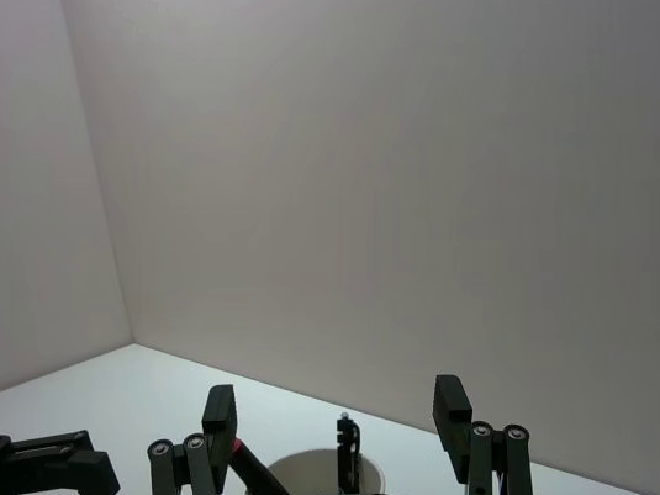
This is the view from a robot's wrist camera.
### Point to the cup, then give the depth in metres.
<280, 473>, 0.338 metres

